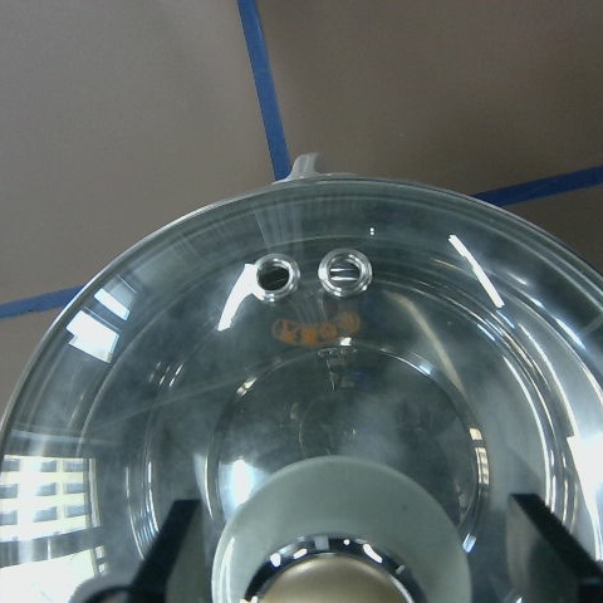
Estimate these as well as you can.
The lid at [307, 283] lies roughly three inches from the fingertips.
